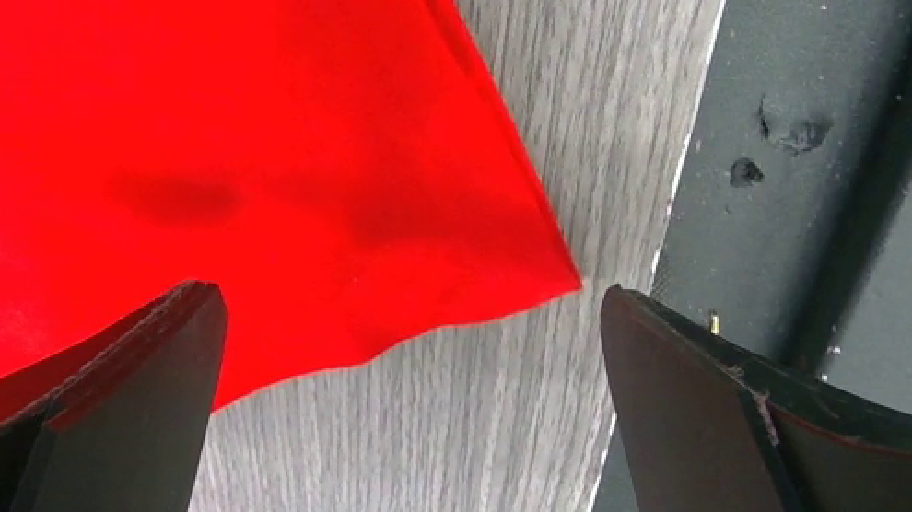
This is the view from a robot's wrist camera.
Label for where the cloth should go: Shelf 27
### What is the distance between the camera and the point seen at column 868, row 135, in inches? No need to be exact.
approx. 6 in

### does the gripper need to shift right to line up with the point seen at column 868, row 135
yes

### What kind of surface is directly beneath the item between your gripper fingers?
Grey wood-grain surface

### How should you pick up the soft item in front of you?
Pinch a corner and lift gently

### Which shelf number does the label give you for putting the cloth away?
27

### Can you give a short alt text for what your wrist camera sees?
Red cloth on a grey wood-grain surface

